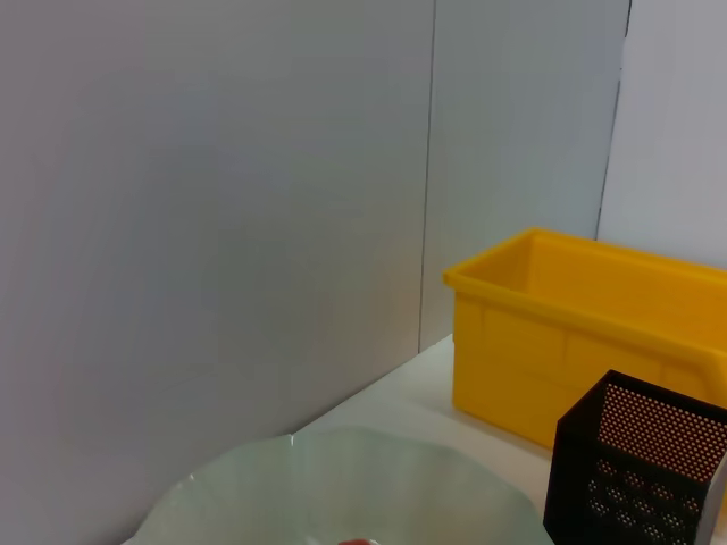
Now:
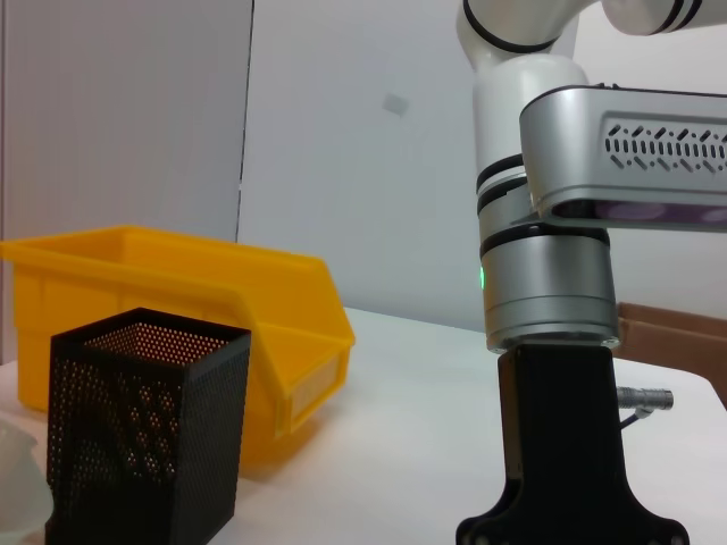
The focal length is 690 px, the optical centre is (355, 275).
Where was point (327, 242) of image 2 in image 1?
[711, 204]
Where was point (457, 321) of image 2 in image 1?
out of view
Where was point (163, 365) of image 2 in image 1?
[685, 477]
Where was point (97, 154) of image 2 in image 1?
[493, 147]
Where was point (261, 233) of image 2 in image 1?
[630, 192]
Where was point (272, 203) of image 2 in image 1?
[644, 160]
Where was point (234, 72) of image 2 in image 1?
[614, 20]
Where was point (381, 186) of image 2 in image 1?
out of view
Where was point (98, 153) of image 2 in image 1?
[495, 146]
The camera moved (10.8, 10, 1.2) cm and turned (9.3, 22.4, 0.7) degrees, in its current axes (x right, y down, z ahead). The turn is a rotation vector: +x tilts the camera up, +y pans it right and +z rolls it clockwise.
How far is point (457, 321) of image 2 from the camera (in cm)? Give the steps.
In image 1: out of view, so can't triangulate
Estimated depth ≈ 88.3 cm
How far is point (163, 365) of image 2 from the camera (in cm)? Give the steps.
In image 1: (685, 477)
Lens distortion: small
Without the rotation = (685, 477) rotated by (-9.3, -22.4, -0.7) degrees = (405, 577)
Disparity in x = 405 - 163 = 242 px
Pixels from centre = 405 - 355 = 50 px
Depth = (focal length × move right - pixels from centre × move ahead) / disparity = (690 × 10.8 - 50 × 1.2) / 242 = (7452 - 60) / 242 = 7392 / 242 = 30.5 cm
